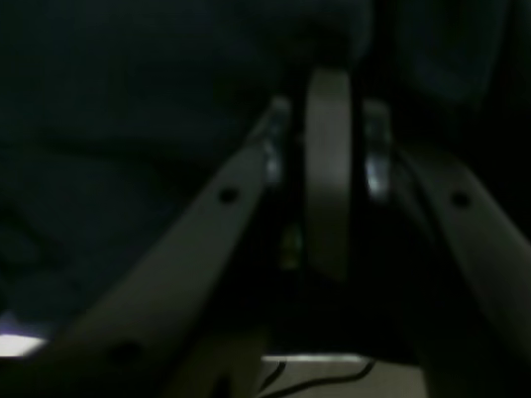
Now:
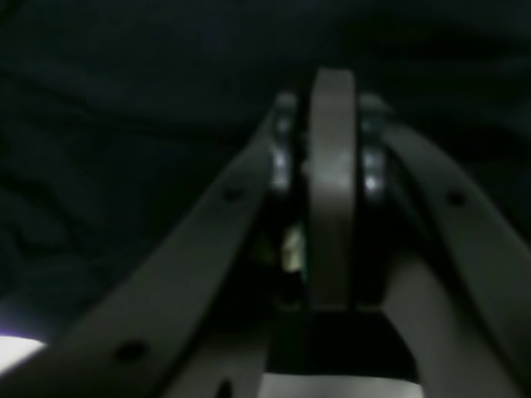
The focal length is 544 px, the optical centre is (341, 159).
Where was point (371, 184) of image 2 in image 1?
moved
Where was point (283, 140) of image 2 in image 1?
on the gripper
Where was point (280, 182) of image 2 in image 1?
on the gripper
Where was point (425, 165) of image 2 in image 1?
on the gripper
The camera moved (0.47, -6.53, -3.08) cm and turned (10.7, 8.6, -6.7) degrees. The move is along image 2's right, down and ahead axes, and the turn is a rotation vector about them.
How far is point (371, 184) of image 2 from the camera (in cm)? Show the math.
Same point in image 1: it moved, so can't triangulate
Depth ≈ 9.7 cm
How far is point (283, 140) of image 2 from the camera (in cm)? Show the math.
Same point in image 1: it moves with the camera, so can't triangulate
Depth ≈ 10.0 cm
